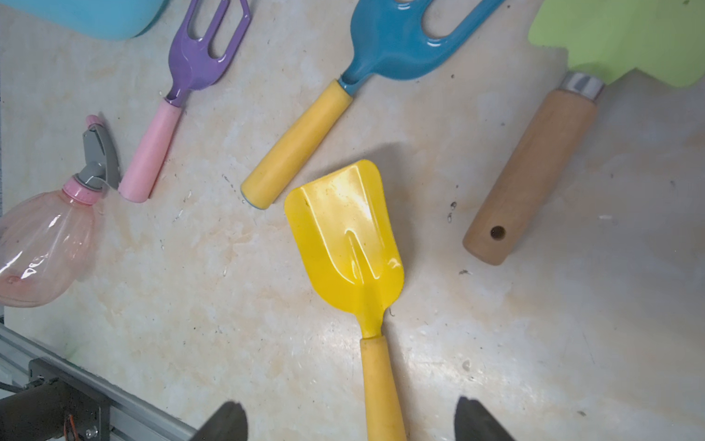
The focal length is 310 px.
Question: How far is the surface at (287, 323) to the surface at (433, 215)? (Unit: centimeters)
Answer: 13.5 centimeters

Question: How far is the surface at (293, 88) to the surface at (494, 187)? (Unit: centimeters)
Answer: 15.7 centimeters

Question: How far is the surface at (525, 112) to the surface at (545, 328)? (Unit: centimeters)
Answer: 10.4 centimeters

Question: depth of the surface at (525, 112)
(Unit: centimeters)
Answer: 16.4 centimeters

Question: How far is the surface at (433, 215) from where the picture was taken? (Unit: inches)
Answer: 7.4 inches

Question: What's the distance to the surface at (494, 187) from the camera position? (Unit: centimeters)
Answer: 15.6 centimeters

